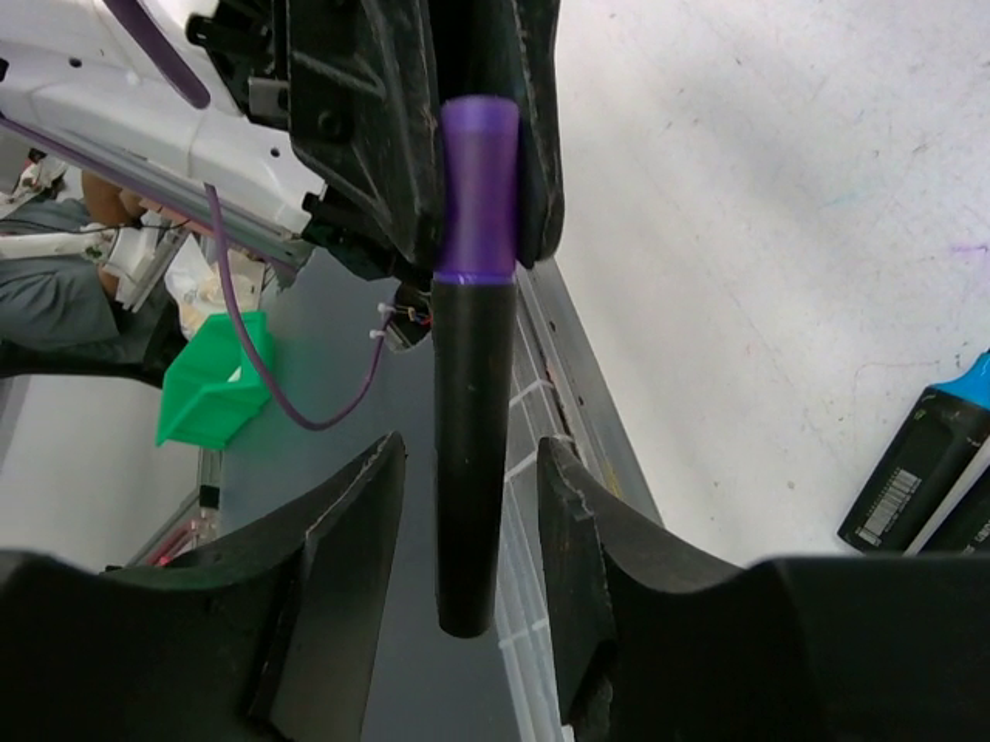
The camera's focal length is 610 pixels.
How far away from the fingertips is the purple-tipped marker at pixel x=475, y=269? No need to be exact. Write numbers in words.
five centimetres
